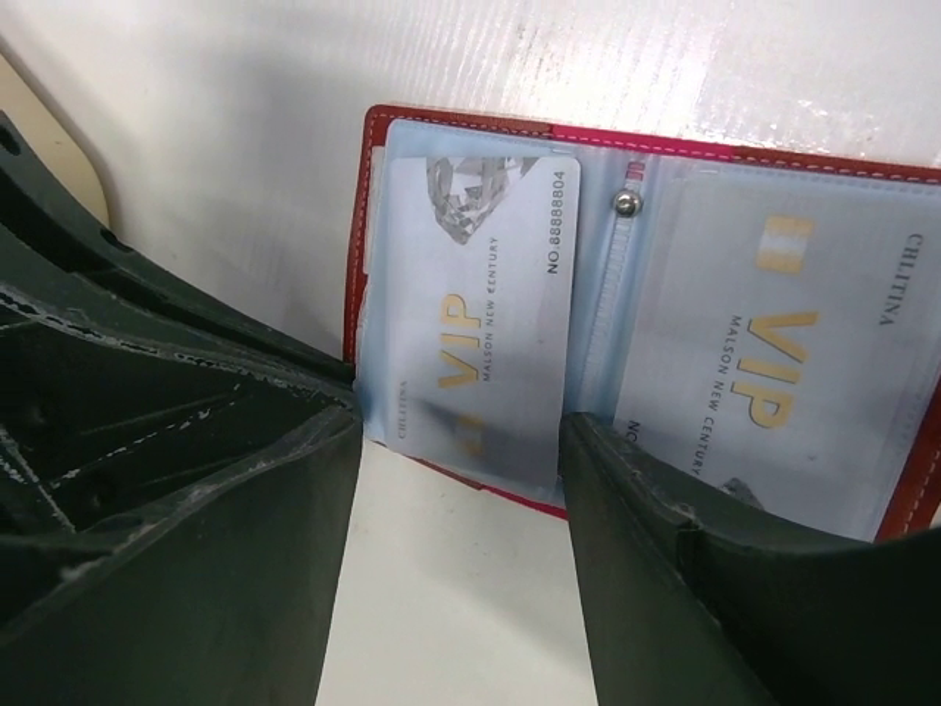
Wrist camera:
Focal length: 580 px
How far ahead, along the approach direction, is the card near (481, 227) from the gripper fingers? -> Approx. 4 centimetres.
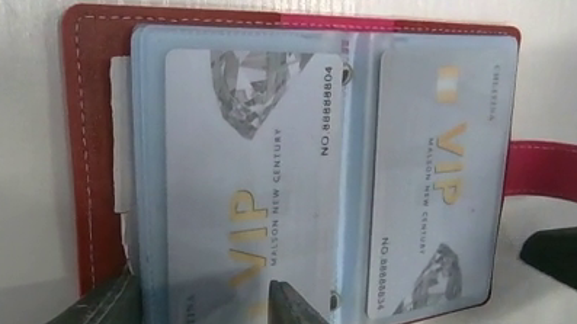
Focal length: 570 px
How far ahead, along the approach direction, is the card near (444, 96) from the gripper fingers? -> Approx. 6 centimetres.
